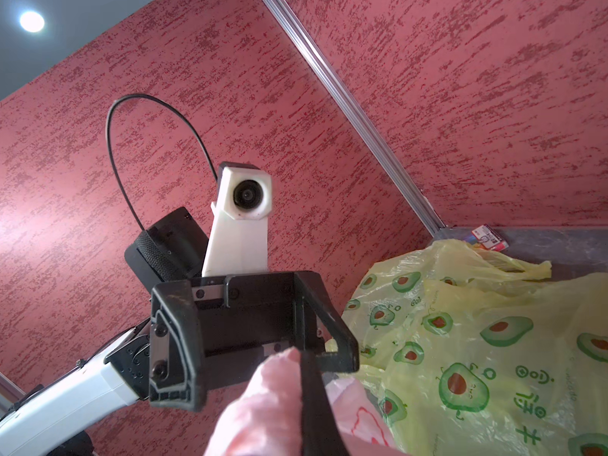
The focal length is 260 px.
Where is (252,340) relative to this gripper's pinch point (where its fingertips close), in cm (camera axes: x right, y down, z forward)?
(-3.4, 2.8, 9.2)

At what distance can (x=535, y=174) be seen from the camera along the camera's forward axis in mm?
516

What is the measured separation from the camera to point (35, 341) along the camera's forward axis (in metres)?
0.533

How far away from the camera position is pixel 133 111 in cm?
58.3

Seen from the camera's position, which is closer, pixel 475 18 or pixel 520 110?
pixel 475 18

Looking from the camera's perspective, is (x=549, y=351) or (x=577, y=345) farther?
(x=549, y=351)

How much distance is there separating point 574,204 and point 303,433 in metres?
0.678

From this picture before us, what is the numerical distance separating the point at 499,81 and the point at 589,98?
0.381ft

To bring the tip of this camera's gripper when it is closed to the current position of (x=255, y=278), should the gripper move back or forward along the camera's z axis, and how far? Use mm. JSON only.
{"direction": "forward", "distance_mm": 88}

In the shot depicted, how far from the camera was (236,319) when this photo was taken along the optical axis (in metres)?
0.184

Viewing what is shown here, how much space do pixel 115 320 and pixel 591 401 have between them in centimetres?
80.5

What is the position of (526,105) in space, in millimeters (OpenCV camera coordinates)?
(373, -192, 443)

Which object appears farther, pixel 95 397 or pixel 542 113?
pixel 542 113

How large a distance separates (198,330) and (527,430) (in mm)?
420

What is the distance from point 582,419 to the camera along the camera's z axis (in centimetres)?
29.9

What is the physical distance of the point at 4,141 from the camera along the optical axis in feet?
1.675

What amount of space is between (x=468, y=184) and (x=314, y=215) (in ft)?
1.281

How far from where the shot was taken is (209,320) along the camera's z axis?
0.177 m

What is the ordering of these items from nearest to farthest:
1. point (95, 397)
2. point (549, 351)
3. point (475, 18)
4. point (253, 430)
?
point (253, 430) < point (95, 397) < point (549, 351) < point (475, 18)

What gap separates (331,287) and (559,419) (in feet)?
1.584

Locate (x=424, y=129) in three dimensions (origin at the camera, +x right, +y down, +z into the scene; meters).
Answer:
(0.289, -0.224, 0.630)

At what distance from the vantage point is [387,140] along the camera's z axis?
74.9 cm

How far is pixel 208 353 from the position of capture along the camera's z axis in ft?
0.557

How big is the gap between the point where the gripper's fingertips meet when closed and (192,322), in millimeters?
61

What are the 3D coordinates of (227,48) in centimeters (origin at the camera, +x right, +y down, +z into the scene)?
(-20.2, -43.5, 64.9)

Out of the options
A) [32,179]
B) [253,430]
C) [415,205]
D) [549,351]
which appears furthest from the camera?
[415,205]

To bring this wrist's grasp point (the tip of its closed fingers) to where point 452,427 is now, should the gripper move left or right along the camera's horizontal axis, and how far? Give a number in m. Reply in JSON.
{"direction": "right", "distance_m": 0.208}
